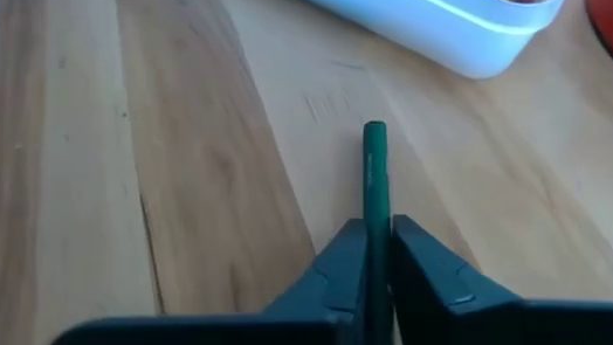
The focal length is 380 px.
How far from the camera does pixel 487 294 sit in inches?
2.34

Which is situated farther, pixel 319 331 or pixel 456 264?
pixel 456 264

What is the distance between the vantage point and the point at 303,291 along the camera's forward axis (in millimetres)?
65

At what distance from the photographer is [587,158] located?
14.1 cm

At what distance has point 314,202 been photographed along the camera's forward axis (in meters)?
0.12

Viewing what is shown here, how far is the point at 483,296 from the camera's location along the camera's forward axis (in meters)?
0.06

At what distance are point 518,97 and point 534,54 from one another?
3.4 cm

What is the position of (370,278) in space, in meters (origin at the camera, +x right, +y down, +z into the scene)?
(0.016, 0.026, 0.090)

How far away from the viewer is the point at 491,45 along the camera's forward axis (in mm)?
133

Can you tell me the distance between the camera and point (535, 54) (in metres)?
0.17

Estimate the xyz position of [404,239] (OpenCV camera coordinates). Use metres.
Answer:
(0.022, 0.015, 0.085)

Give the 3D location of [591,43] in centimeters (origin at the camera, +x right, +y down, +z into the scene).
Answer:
(14.6, -6.6, 18.0)

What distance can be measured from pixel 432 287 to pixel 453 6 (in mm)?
105

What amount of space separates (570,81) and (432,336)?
15.7 cm

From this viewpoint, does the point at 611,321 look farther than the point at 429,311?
No

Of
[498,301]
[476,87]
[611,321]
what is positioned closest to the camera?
[611,321]

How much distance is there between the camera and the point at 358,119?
0.444ft

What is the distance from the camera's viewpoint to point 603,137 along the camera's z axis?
14.8 centimetres

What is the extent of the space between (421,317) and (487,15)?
0.11m

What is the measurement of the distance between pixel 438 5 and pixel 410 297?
10.3cm

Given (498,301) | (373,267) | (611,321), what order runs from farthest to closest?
1. (373,267)
2. (498,301)
3. (611,321)

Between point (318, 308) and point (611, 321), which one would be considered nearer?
point (611, 321)
